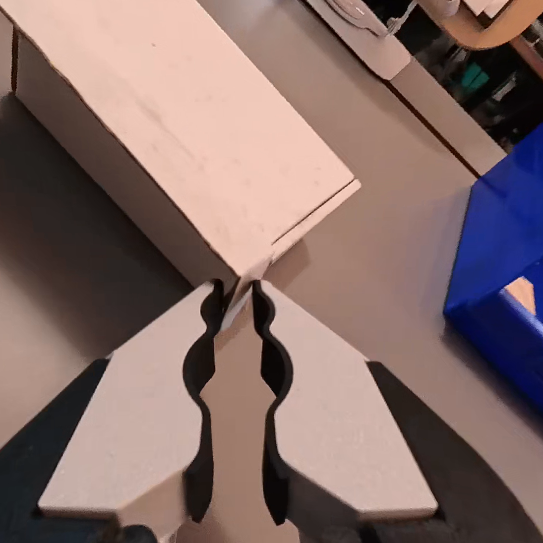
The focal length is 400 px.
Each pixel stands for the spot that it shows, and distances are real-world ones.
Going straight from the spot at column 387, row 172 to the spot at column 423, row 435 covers 0.365m.
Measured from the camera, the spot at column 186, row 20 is 0.227m away.
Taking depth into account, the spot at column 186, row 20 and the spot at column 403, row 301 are 0.230m apart.
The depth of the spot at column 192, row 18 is 0.233m.
